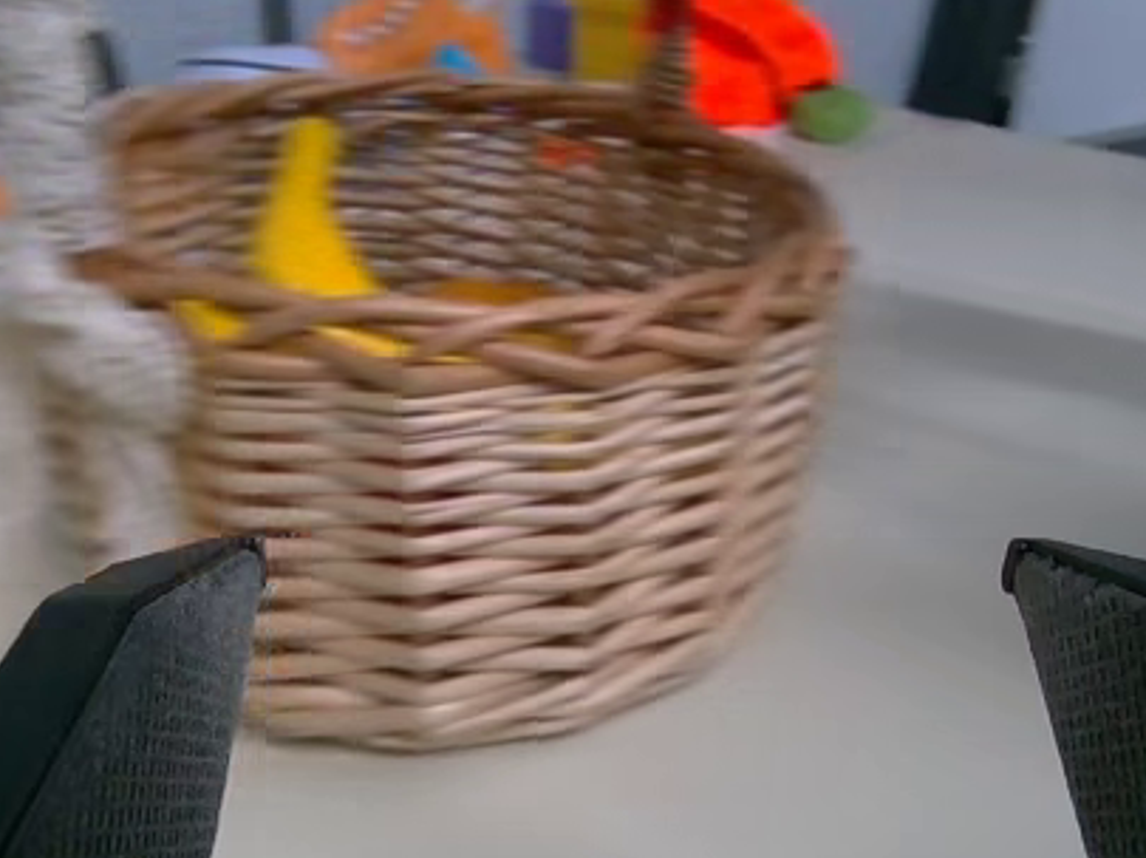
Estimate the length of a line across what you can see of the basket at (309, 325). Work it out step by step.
True size: about 17.6 cm
Edges: (21, 215), (793, 510)
Size in the image = sqrt((793 - 21)^2 + (510 - 215)^2) = 826 px
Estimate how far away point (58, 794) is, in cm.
6.3
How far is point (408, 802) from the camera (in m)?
0.223
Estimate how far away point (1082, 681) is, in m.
0.090
